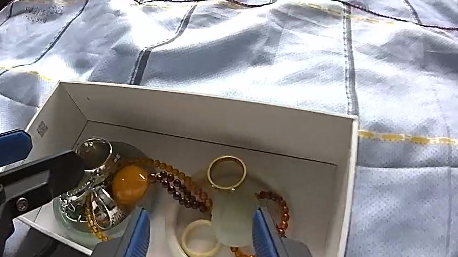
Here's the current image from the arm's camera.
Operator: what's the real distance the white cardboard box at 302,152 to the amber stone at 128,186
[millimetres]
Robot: Somewhere around 99 millimetres.
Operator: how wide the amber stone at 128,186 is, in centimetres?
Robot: Just about 2.4 centimetres.
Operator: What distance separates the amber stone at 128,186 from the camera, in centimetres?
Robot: I'd estimate 16.7 centimetres.
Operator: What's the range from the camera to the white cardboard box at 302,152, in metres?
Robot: 0.170 metres, roughly.
